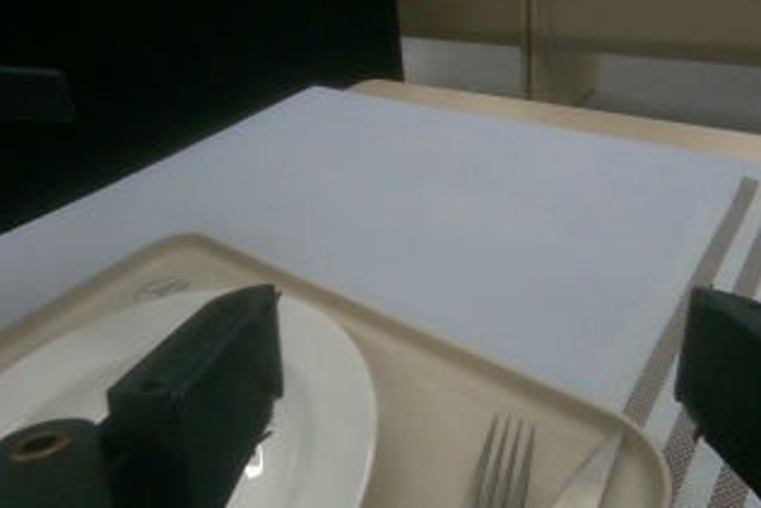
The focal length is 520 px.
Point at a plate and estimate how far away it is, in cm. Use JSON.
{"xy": [80, 376], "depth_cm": 27.7}
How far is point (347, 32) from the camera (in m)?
1.15
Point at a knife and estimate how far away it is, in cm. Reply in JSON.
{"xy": [571, 504], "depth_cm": 21.0}
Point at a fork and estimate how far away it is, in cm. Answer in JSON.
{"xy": [494, 482], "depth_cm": 22.4}
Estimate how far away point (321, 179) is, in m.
0.46
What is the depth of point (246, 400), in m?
0.08
